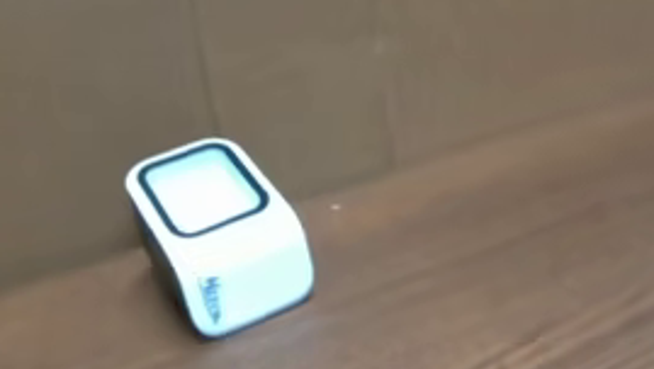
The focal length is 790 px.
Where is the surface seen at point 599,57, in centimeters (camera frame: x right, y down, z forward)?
(24.5, -11.7, 75.1)

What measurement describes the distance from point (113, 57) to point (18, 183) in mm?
125

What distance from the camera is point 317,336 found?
0.499 m

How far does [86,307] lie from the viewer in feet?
1.858

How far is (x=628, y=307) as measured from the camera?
0.485 metres

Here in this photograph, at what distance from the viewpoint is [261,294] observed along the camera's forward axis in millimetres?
514

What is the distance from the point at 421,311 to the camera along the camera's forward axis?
50.7cm

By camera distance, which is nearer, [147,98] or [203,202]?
[203,202]

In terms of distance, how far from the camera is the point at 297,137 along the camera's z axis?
667mm

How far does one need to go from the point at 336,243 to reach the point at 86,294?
0.192m

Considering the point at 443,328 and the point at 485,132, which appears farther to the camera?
the point at 485,132

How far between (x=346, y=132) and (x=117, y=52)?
0.678ft

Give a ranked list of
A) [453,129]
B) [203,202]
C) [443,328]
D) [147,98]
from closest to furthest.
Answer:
1. [443,328]
2. [203,202]
3. [147,98]
4. [453,129]

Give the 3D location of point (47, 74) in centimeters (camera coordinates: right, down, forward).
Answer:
(-21.1, -8.4, 57.4)

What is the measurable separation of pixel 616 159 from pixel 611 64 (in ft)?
0.450

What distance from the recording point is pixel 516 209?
0.606 metres

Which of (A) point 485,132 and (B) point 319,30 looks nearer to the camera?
(B) point 319,30

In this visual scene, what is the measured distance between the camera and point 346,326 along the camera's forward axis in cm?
50.3

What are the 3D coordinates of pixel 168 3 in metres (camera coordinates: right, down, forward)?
(-0.121, -0.138, 0.588)

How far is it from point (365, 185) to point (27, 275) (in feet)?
0.956

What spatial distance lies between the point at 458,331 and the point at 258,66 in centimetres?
27.0

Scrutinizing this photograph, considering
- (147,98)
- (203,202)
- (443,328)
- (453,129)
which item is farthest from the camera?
(453,129)

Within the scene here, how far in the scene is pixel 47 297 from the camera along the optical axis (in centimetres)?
58.5
